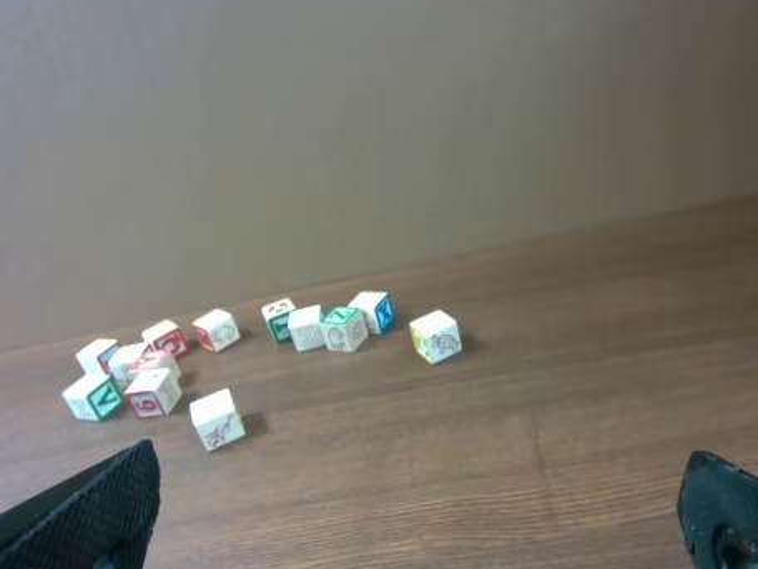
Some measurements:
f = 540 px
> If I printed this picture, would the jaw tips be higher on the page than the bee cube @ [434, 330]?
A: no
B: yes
A
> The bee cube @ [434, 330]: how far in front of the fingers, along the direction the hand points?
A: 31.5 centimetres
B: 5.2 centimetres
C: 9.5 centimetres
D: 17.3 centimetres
A
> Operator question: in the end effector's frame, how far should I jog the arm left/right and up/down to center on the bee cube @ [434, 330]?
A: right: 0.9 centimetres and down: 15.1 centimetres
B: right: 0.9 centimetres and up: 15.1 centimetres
A
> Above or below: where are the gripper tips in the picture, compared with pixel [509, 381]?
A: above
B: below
B
